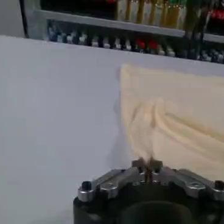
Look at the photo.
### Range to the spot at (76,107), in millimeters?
Approximately 314 millimeters.

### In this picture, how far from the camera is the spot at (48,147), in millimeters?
About 244 millimeters from the camera.

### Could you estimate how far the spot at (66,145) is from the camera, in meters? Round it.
0.25 meters or so.

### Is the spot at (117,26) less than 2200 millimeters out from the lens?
Yes

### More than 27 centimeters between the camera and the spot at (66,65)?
Yes

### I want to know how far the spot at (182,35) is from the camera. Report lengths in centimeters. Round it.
The camera is 123 centimeters from the spot at (182,35).

